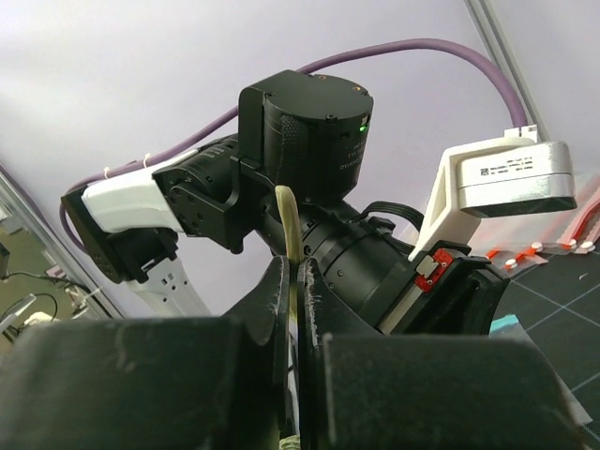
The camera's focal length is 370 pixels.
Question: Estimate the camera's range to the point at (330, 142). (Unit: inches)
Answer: 7 inches.

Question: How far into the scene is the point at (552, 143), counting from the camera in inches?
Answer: 6 inches.

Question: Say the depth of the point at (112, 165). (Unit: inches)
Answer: 30 inches.

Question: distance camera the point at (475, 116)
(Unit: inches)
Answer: 32 inches.

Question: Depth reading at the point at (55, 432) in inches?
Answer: 1 inch.

